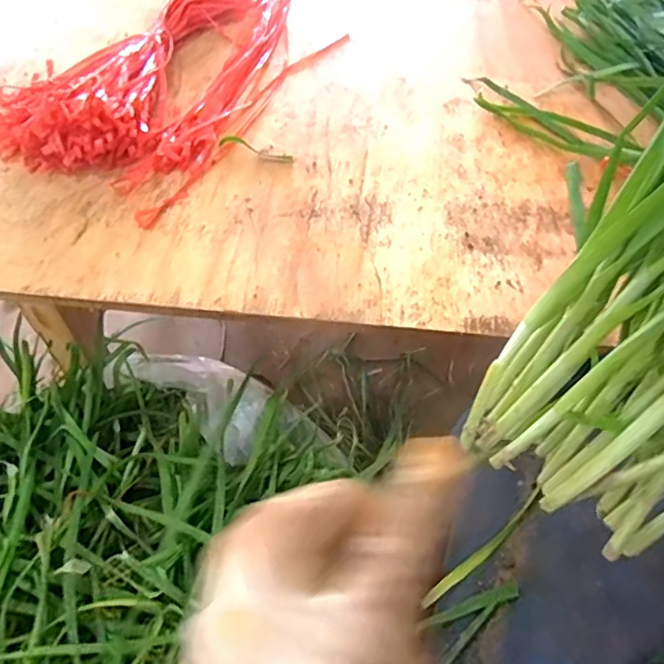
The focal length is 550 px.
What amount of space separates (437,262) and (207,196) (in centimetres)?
19.6

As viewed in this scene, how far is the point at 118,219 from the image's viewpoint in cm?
43.1

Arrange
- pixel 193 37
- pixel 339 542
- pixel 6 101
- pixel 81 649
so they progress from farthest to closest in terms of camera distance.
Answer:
pixel 193 37 > pixel 6 101 > pixel 81 649 > pixel 339 542

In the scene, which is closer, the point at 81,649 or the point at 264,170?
the point at 81,649

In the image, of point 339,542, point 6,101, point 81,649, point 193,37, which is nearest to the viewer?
point 339,542

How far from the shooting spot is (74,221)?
0.432 metres

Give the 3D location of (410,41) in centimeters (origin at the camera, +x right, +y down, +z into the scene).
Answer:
(8.5, -31.7, 57.6)

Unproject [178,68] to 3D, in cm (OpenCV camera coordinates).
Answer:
(-15.8, -27.2, 54.4)

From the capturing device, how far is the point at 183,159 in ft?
1.496

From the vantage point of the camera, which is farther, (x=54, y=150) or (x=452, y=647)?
(x=54, y=150)

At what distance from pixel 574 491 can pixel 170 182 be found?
0.386 meters

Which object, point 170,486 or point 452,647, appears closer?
point 452,647

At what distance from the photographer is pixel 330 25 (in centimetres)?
59.4

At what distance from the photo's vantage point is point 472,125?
49.1 cm

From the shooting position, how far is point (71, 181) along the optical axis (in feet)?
1.502

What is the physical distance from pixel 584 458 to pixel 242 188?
1.122ft

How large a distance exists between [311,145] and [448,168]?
0.402 ft

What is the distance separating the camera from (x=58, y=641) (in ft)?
1.140

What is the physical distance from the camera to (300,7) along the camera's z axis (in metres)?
0.612

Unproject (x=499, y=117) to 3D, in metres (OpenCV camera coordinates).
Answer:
(0.155, -0.200, 0.496)

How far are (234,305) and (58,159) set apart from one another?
222mm

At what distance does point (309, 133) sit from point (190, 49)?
18.8cm

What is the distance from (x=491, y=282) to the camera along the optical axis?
395 mm
